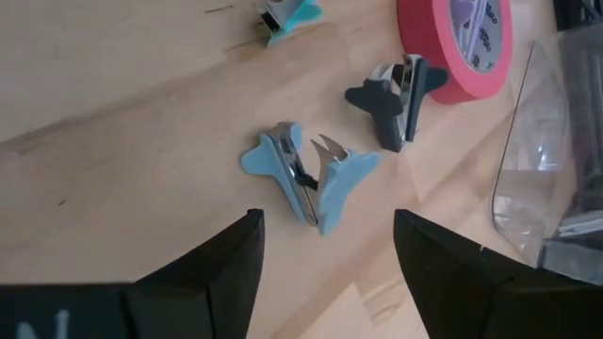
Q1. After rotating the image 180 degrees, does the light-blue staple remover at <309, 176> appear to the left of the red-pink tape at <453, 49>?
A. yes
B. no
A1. B. no

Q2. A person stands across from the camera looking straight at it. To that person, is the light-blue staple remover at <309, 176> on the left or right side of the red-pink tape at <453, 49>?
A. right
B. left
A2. A. right

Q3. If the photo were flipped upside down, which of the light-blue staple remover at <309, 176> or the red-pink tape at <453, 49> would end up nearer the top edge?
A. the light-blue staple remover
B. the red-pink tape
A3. A. the light-blue staple remover

